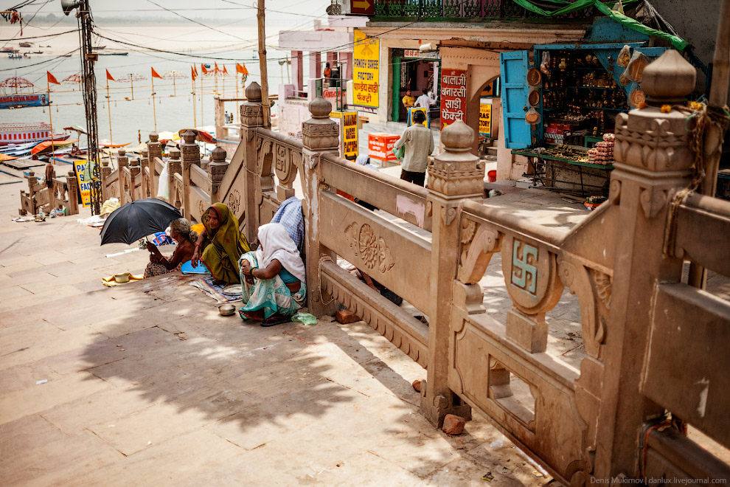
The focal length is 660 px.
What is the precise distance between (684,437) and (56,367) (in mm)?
5668

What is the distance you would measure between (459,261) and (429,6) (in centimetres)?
1252

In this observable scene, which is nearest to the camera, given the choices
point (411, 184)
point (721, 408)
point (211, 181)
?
point (721, 408)

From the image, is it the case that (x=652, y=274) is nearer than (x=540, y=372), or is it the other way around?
(x=652, y=274)

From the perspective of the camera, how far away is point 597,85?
43.8ft

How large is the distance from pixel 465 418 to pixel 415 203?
173 centimetres

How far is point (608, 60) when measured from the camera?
39.7 ft

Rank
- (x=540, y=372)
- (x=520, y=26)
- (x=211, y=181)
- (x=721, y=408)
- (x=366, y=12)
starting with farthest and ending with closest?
(x=366, y=12)
(x=520, y=26)
(x=211, y=181)
(x=540, y=372)
(x=721, y=408)

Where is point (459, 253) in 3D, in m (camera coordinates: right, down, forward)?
(0.69, 0.07, 4.79)

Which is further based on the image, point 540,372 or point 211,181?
point 211,181

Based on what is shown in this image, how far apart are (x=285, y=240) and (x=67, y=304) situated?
3.30 metres

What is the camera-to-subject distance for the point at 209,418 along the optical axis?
530 centimetres

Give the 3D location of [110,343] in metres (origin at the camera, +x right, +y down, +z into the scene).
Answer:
(-2.71, 1.07, 7.00)

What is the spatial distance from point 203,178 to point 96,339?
501 centimetres

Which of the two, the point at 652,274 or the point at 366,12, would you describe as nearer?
the point at 652,274

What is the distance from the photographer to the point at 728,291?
7.59 meters

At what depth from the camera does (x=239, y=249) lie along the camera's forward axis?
8945 mm

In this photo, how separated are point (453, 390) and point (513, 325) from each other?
1.01 m

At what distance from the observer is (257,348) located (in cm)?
668

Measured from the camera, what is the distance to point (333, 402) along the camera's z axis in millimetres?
5484

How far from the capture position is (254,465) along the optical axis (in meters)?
4.61

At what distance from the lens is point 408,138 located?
10.8 metres

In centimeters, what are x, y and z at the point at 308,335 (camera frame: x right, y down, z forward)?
(-60, 98, 700)
